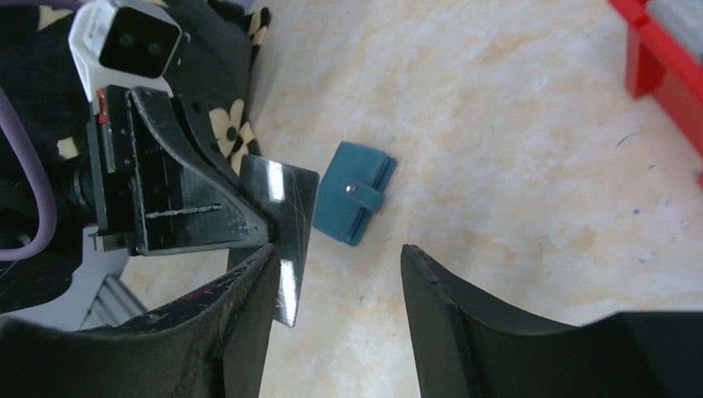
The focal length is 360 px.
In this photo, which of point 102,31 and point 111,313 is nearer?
point 102,31

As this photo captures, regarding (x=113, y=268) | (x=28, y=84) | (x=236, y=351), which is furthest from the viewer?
(x=113, y=268)

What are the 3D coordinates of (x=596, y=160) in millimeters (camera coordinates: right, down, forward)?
(190, -32, 276)

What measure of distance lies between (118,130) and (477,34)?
13.88 inches

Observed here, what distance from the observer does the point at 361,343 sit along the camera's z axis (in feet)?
1.100

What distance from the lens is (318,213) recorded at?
39.6 centimetres

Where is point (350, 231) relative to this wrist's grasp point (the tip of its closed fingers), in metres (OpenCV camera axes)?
(0.002, 0.011, 0.222)

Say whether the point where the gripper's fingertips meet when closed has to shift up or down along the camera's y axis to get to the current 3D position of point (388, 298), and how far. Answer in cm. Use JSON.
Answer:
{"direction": "down", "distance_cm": 7.1}

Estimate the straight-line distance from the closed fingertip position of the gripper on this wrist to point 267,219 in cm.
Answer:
5.8

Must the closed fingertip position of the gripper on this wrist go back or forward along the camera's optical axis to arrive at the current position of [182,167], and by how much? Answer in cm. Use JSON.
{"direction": "forward", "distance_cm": 6.2}

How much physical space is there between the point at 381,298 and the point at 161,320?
28.3cm

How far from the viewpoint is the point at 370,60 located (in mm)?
466

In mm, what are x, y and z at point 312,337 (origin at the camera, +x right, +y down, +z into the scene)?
(-41, 140, 370)

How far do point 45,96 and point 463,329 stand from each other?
499mm

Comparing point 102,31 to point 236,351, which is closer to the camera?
point 236,351

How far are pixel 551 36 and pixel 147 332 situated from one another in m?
0.393

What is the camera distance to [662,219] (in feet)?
0.789

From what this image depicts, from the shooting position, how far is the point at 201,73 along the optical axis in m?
0.510

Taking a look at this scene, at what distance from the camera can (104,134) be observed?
8.06 inches

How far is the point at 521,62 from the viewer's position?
34.2 cm

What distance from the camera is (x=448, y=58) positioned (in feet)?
1.291

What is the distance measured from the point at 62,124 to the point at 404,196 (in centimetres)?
39.7

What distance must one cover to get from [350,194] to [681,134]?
26.4 cm

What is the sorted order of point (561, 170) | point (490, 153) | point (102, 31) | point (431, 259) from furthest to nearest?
point (490, 153) > point (561, 170) > point (102, 31) > point (431, 259)

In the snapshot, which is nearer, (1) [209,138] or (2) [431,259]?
(2) [431,259]

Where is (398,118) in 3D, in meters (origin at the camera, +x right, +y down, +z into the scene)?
(0.053, -0.094, 0.405)

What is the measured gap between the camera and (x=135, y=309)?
58.5 cm
